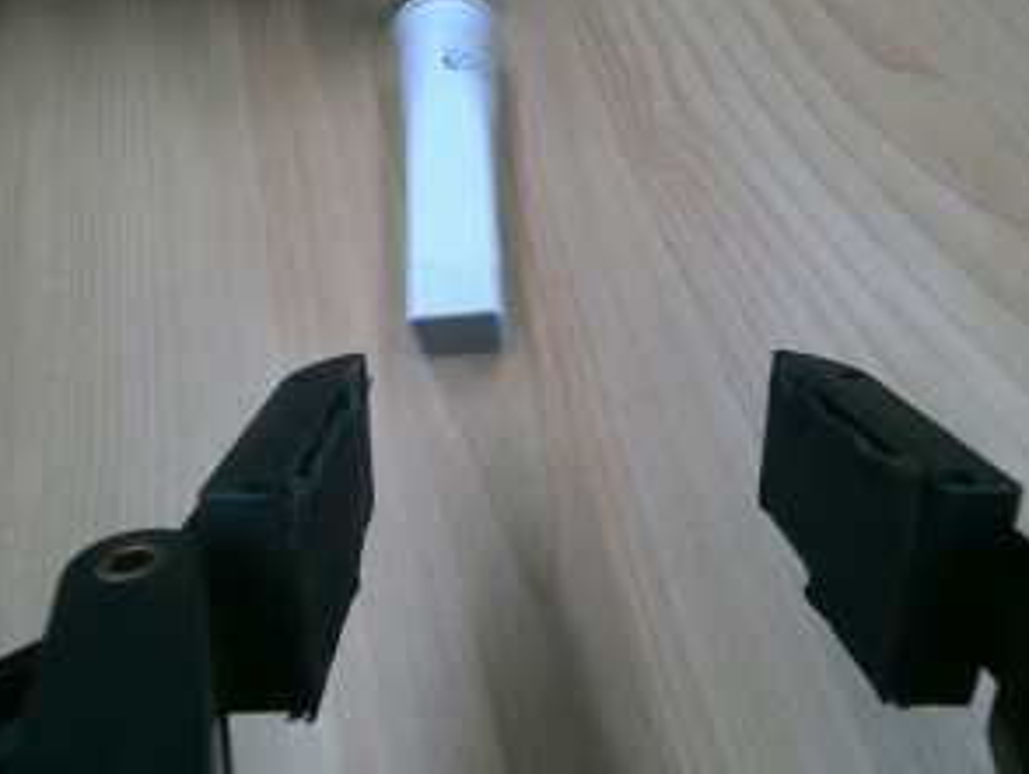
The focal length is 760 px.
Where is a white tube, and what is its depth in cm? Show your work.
Position in the image: (446, 22)
Opposite edges: (409, 174), (493, 171)
Size in pixels = √((493 - 409)² + (174 - 171)²) = 84 px
True size ≈ 1.8 cm
Distance = focal length × true size / size in pixels = 760 × 1.8 / 84 = 16.3 cm
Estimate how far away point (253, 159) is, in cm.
19.5
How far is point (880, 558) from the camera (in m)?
0.074
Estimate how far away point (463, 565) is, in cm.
14.5
